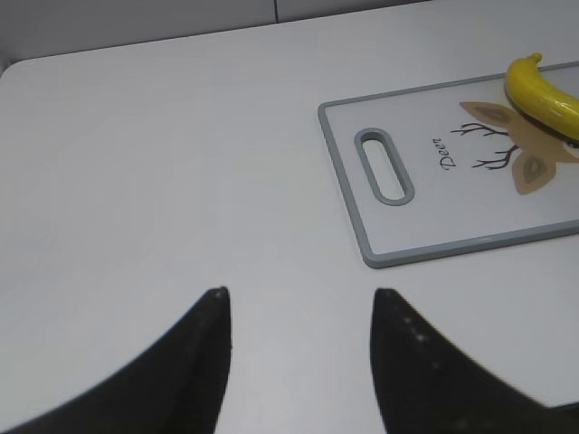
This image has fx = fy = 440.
required lateral move for the board at column 434, row 249: right
lateral correction for the slot handle at column 382, row 165: right
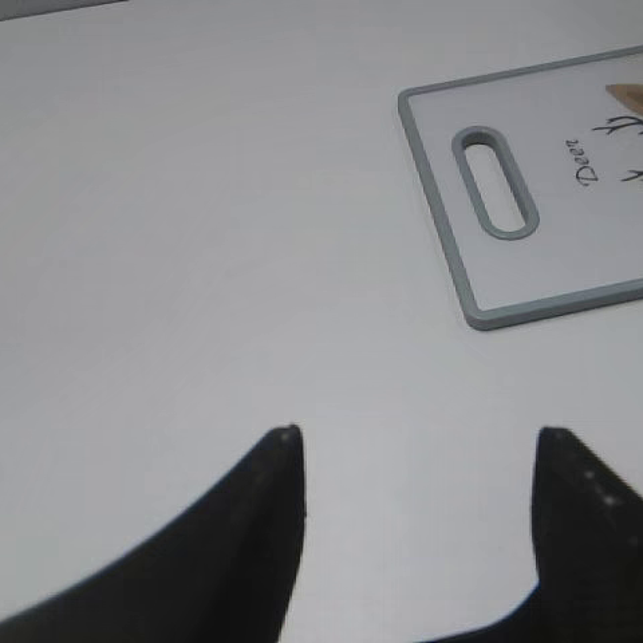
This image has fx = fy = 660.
required lateral move for the board at column 509, row 302: right
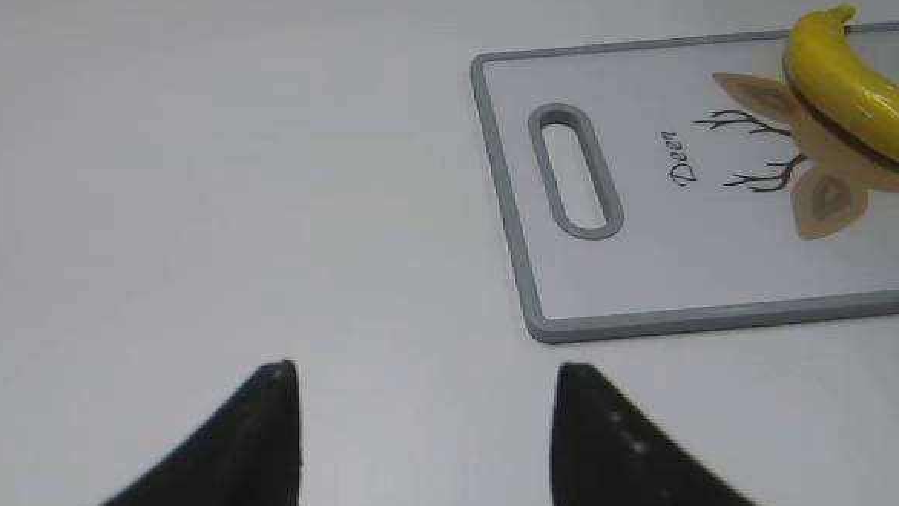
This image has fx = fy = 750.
required lateral move for the board at column 508, row 213: right
